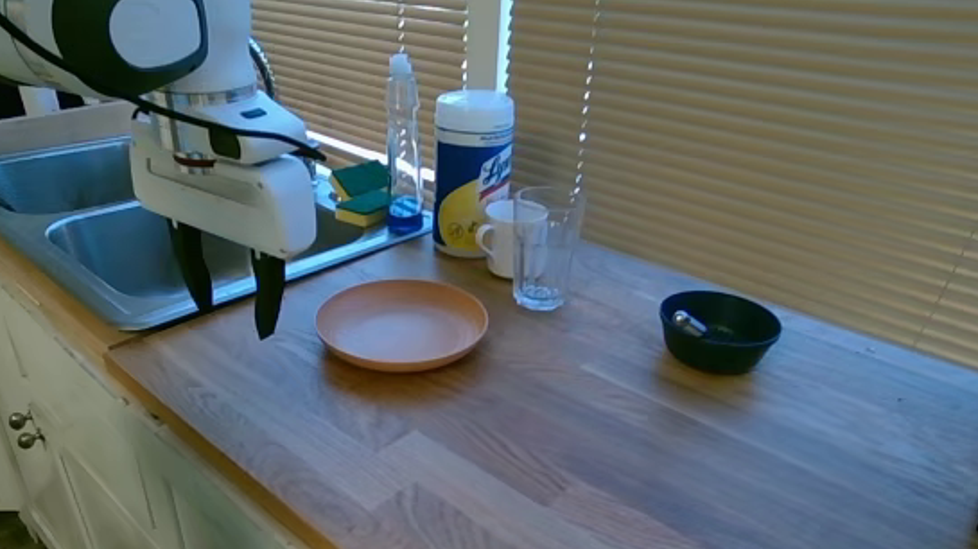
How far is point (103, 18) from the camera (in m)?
0.425
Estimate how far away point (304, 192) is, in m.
0.560
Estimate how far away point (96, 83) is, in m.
0.448
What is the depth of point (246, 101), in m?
0.549
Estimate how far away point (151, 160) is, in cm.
62.3
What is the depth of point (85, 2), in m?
0.419
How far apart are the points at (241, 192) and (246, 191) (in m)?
0.007
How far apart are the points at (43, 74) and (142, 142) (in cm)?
15.0
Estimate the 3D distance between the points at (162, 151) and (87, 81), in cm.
15.6
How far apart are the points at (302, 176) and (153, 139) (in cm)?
15.0
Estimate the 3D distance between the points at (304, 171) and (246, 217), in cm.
6.3
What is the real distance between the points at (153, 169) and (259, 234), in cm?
13.4
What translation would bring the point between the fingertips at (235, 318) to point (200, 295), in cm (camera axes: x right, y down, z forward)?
-3.6, -2.3, 0.6
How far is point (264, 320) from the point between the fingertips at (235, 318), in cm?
5.5
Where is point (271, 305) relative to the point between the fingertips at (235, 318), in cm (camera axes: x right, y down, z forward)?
4.3, -0.9, -4.2
